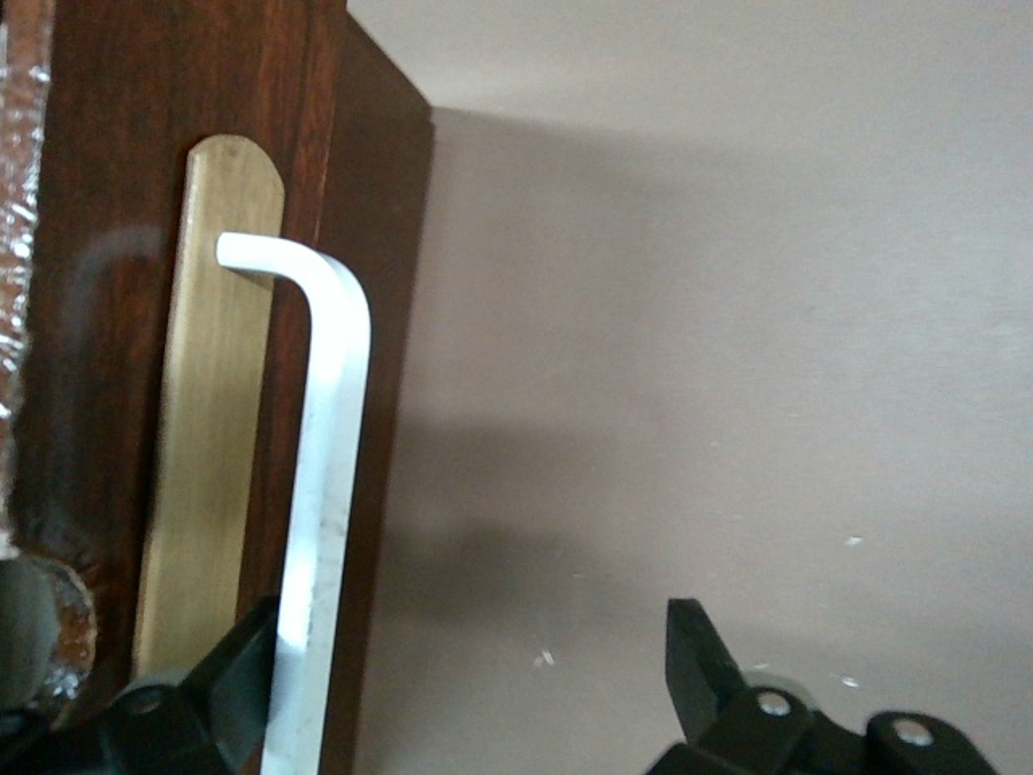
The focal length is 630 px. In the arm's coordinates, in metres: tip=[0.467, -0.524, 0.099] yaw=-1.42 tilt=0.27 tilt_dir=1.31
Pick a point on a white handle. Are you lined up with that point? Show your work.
White handle: pixel (323, 467)
Where the gripper would land: (560, 542)
Offset right in the image ≈ -0.018 m
Offset up in the image ≈ 0.047 m
Image right, in the arm's axes = (cos(yaw), sin(yaw)) = (cos(-1.42), sin(-1.42)) = (0.150, -0.989)
Image up, in the arm's axes = (-sin(yaw), cos(yaw)) = (0.989, 0.150)
Move = offset right × image right + offset up × image up = -0.018 × (0.150, -0.989) + 0.047 × (0.989, 0.150) = (0.044, 0.025) m
Goal = tip + move = (0.467, -0.524) + (0.044, 0.025) = (0.511, -0.499) m
Length of the move = √(0.044² + 0.025²) = 0.051 m
Lined up (within 0.02 m)? 0.051 ≥ 0.02, so no
